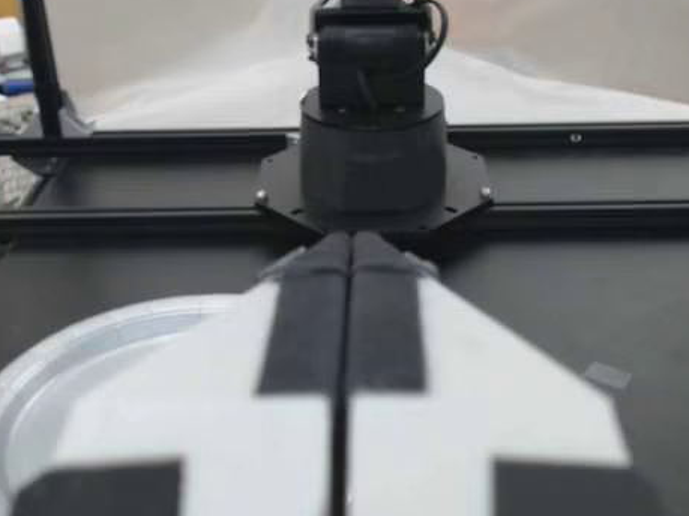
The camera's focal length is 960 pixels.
Question: please estimate depth for the plate at column 32, row 419
Report lengths in cm. A rough figure will do. Just the number.
Answer: 59

Question: The spot at pixel column 602, row 128: more than 200 centimeters from the lens or not? Return a boolean.
Answer: False

Question: So how far away from us is the spot at pixel column 617, row 341 in this picture in cm? A rough figure will do. Just the number.
Answer: 65

Question: Which has more distance from the camera: the spot at pixel column 685, row 437 or the spot at pixel column 637, row 62?
Answer: spot at pixel column 637, row 62

